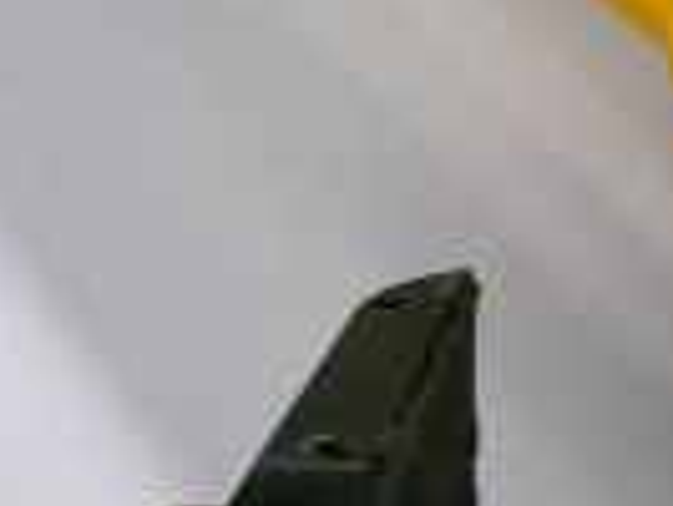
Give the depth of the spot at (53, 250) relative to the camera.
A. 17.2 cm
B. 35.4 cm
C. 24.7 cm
C
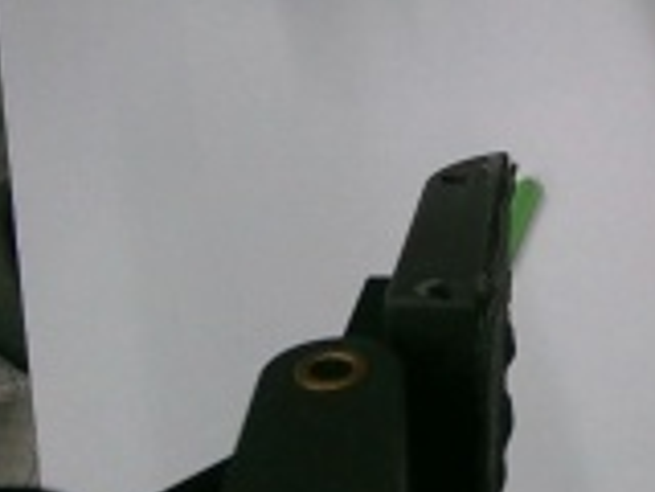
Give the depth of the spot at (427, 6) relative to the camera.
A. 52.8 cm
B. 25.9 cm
B
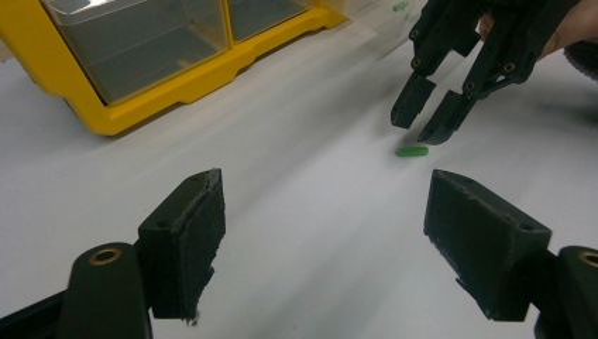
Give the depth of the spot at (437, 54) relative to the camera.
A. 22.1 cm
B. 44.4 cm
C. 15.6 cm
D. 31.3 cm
A
